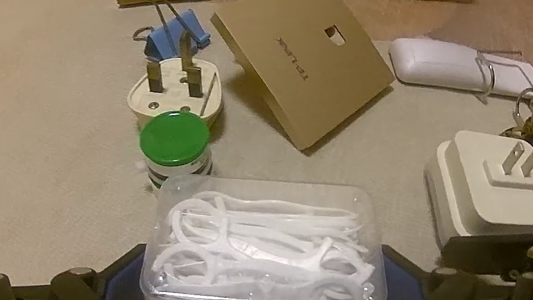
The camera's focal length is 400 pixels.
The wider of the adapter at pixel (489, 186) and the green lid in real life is the adapter.
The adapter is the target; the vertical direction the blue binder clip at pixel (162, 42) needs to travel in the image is down.
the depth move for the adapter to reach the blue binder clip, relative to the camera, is farther
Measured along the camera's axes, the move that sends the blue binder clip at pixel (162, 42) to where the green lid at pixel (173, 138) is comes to 0.03 m right, 0.06 m down and 0.07 m back.
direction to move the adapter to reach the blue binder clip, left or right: left
